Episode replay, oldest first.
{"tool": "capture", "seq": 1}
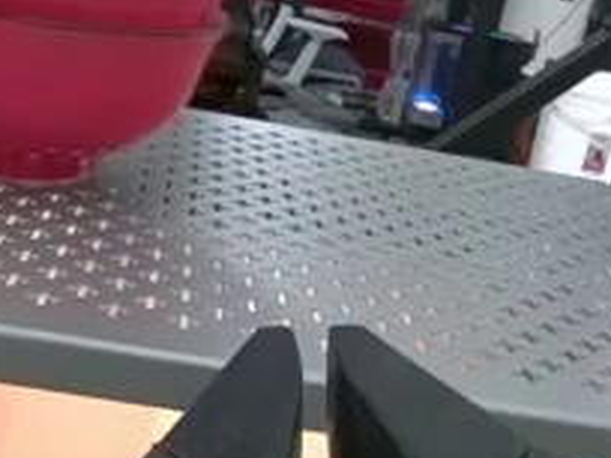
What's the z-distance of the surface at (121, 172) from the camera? It's roughly 307mm from the lens.
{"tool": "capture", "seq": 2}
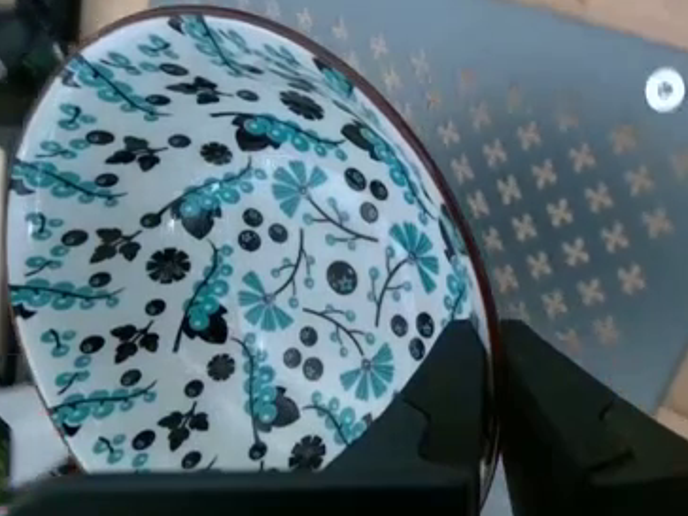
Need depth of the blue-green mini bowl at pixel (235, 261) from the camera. Depth: 163mm.
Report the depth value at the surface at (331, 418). 154mm, roughly.
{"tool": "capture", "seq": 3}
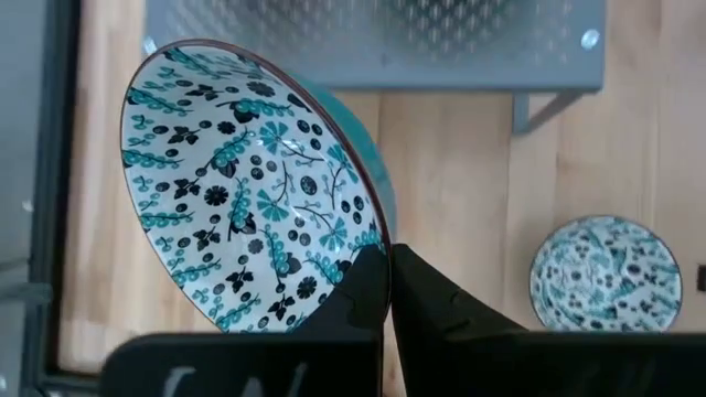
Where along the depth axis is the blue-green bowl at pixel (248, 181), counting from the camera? Roughly 170mm.
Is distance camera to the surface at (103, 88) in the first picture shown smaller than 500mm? Yes
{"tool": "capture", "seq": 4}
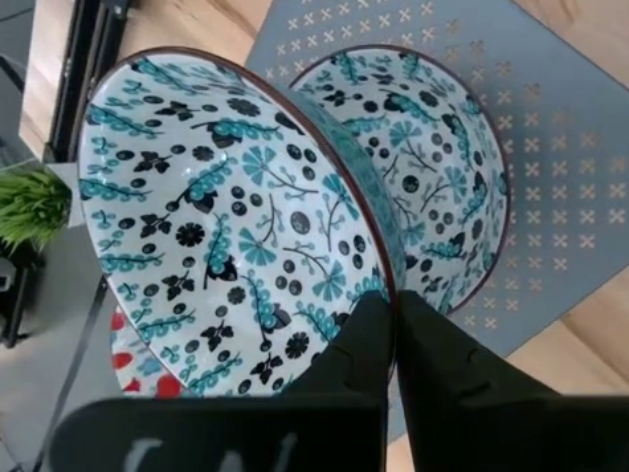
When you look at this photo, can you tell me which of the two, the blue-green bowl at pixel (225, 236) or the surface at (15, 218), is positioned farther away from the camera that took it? The surface at (15, 218).
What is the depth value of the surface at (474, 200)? Maybe 174mm.
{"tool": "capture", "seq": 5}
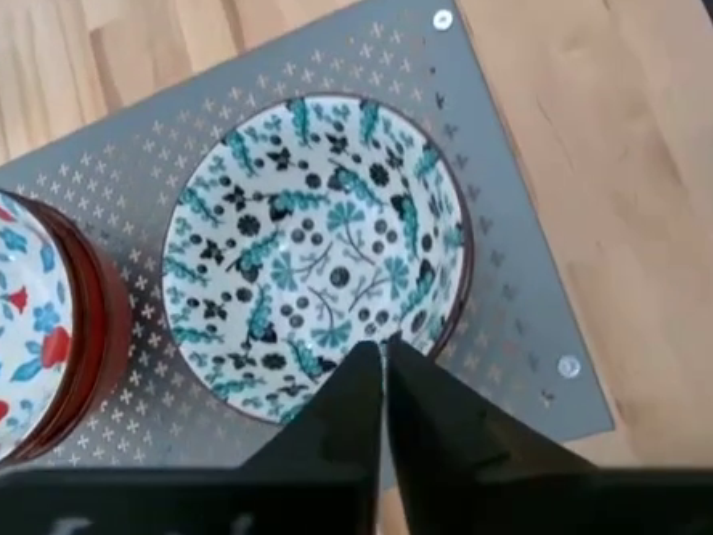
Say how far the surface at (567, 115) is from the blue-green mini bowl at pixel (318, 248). It's about 256mm.
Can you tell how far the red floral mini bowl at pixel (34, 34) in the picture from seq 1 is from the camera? The camera is 232mm from the red floral mini bowl at pixel (34, 34) in the picture from seq 1.
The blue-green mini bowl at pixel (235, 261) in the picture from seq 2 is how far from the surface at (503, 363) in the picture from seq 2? Around 91mm.
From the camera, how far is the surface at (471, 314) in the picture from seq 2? Depth: 100mm.
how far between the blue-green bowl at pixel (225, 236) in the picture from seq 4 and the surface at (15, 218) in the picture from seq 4 The distance is about 530mm.
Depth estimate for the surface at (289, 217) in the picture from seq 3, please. Somewhere near 170mm.
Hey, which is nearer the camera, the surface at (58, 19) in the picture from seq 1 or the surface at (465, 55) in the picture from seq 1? The surface at (58, 19) in the picture from seq 1 sits closer.
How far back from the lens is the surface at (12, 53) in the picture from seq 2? 569mm or so.
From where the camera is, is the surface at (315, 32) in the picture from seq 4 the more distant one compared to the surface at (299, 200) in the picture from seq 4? Yes
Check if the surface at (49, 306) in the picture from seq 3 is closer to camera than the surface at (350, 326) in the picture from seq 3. No
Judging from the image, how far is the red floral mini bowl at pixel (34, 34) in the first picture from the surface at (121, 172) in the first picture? They're about 81mm apart.
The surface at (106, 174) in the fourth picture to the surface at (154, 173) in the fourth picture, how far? ~15mm
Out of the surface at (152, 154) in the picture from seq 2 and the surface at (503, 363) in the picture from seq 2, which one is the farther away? Farther: the surface at (152, 154) in the picture from seq 2
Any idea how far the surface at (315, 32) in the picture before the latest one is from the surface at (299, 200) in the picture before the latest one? approx 130mm
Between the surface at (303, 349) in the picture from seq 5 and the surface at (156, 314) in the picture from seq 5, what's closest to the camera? The surface at (303, 349) in the picture from seq 5 is nearer the lens.
